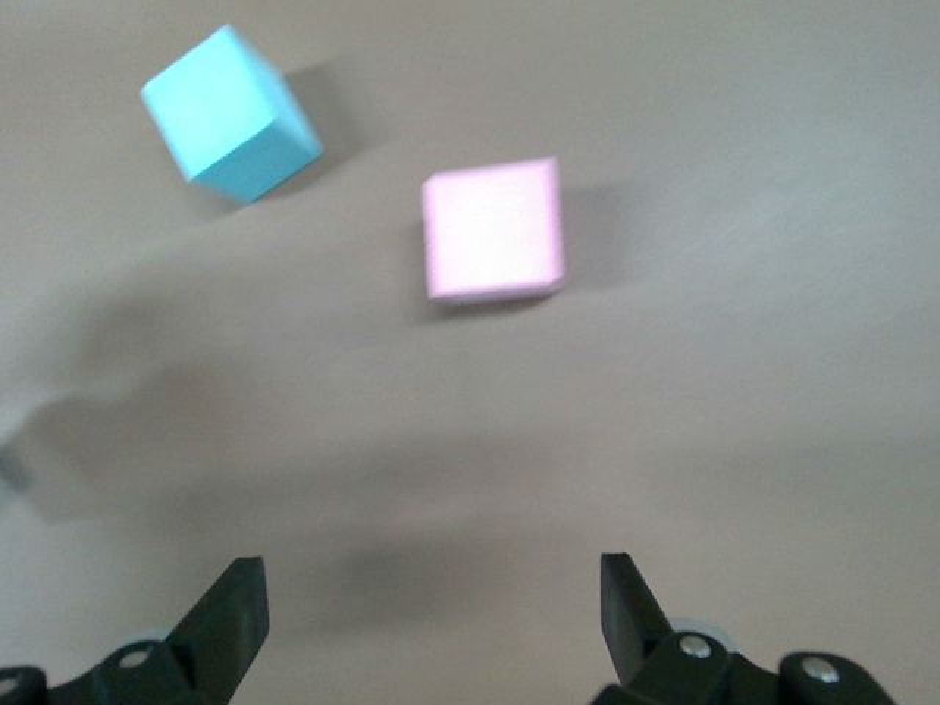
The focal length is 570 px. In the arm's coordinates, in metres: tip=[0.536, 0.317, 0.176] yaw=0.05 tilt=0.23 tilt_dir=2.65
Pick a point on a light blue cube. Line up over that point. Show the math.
Light blue cube: pixel (232, 113)
Spot straight below the gripper: (510, 454)
Gap right in the picture ≈ -0.136 m
Gap up in the picture ≈ 0.187 m
Picture right, in the arm's axes = (cos(yaw), sin(yaw)) = (cos(0.05), sin(0.05)) = (0.999, 0.050)
Picture up, in the arm's axes = (-sin(yaw), cos(yaw)) = (-0.050, 0.999)
Move = gap right × picture right + gap up × picture up = -0.136 × (0.999, 0.050) + 0.187 × (-0.050, 0.999) = (-0.145, 0.180) m
Goal = tip + move = (0.536, 0.317) + (-0.145, 0.180) = (0.391, 0.497) m
Length of the move = √((-0.145)² + 0.180²) = 0.231 m
Already lined up (within 0.02 m)? 0.231 ≥ 0.02, so no
